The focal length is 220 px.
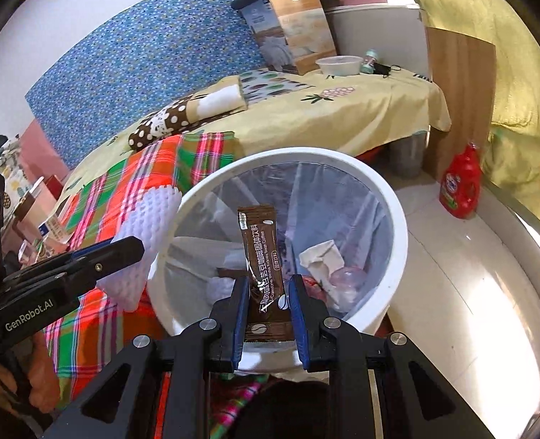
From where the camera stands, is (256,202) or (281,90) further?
(281,90)

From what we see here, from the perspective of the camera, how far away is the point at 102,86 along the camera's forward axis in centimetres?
91.7

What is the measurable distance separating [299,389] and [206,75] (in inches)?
60.89

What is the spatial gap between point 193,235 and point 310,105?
0.520 meters

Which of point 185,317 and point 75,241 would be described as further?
point 75,241

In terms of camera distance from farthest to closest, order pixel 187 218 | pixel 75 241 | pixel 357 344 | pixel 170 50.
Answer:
pixel 170 50
pixel 75 241
pixel 187 218
pixel 357 344

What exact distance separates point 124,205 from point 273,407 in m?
0.322

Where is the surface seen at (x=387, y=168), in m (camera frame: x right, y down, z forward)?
(0.564, -0.248, 0.939)

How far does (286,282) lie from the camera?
13.2 cm

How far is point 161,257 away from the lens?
201mm

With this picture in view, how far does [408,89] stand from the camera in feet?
1.789

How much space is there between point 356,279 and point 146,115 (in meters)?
1.528

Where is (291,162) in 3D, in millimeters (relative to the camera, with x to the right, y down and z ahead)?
(28, -71, 270)

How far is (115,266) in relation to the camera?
0.376ft

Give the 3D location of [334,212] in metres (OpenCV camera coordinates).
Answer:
(0.081, -0.009, 0.272)

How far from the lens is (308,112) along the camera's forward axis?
554mm

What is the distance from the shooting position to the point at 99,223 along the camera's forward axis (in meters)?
0.278

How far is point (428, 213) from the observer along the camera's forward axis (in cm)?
71.9

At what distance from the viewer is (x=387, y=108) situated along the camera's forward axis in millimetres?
555

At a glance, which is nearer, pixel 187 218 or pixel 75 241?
pixel 187 218

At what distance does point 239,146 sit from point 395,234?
18.66 inches

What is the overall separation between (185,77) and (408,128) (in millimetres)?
1285

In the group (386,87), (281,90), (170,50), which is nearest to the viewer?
(386,87)
